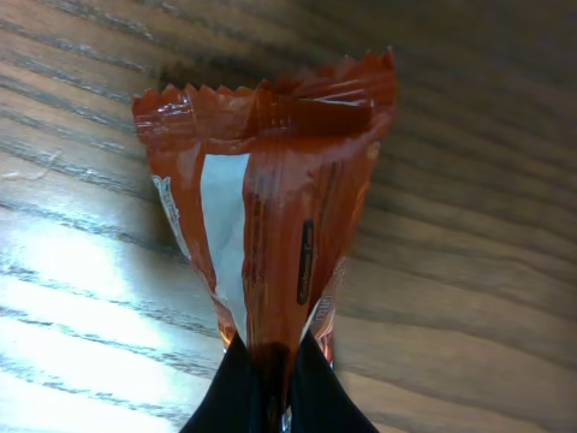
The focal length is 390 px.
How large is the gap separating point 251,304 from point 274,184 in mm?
26

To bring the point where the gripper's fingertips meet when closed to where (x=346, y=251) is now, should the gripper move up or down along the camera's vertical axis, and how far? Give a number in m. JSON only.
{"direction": "up", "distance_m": 0.025}

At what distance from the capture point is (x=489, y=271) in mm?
120

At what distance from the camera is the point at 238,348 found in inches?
3.09

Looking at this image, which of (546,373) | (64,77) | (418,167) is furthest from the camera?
(546,373)

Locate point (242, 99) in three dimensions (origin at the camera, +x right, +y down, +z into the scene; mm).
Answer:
(-10, -25, 83)

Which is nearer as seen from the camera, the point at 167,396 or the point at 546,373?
the point at 167,396

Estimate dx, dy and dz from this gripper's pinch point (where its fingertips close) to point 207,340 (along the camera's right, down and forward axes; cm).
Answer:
(-1.6, 0.0, 1.1)

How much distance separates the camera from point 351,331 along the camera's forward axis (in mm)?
114

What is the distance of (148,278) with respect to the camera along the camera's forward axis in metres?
0.096

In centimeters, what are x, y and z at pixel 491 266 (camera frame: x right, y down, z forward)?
(6.0, 1.5, 11.9)

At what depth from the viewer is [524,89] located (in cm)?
10.5

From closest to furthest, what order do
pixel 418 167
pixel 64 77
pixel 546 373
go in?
pixel 64 77 → pixel 418 167 → pixel 546 373

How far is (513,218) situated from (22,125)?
0.422 ft

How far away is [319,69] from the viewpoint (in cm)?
9.1

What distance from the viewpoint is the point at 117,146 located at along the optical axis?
85 mm

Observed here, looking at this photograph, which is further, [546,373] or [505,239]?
[546,373]

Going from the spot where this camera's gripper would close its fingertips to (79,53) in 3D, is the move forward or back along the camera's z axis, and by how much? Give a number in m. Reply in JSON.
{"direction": "back", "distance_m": 0.017}

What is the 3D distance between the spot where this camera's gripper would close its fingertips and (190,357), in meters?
0.024

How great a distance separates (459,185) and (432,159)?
12mm

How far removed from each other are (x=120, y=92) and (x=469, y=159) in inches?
3.50

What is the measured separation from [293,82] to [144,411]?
9.7 cm

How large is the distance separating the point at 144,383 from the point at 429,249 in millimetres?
88

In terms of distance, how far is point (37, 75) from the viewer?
77mm

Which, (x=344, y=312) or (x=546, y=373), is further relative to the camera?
(x=546, y=373)

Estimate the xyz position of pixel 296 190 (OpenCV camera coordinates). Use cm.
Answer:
(0.1, -0.5, 8.1)

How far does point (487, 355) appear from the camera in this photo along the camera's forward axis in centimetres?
13.0
